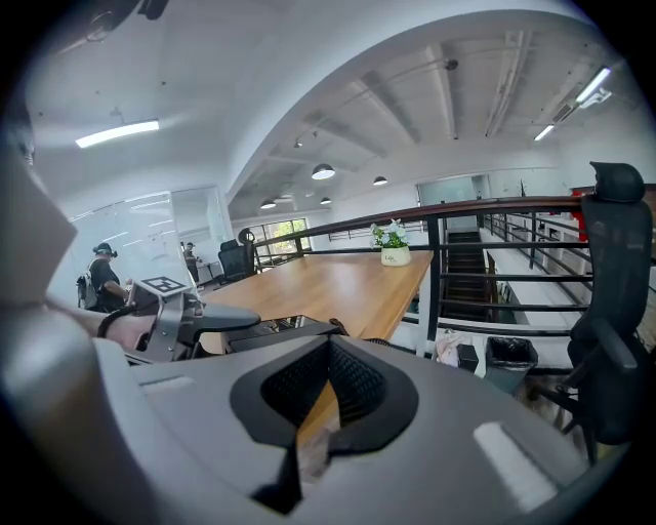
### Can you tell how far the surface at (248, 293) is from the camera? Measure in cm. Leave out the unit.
68.6

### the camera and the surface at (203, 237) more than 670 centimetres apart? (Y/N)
N.

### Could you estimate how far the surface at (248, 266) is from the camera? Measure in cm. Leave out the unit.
165.9

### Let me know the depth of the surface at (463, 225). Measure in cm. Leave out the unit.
423.6

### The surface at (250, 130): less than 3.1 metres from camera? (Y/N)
Y.

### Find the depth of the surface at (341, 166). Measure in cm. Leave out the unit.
502.0

